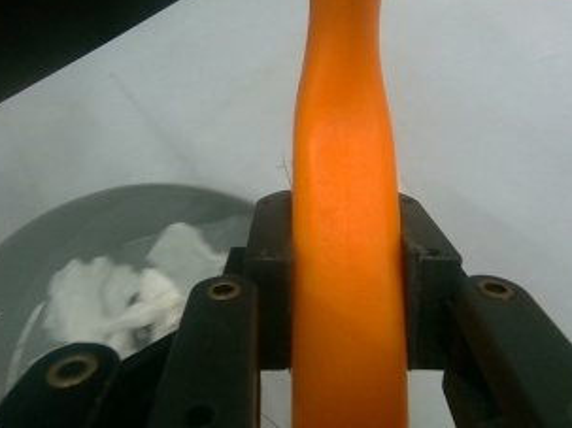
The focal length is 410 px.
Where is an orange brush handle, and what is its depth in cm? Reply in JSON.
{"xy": [350, 338], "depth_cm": 7.9}
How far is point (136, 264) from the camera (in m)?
0.234
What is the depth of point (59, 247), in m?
0.251
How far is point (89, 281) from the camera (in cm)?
23.4
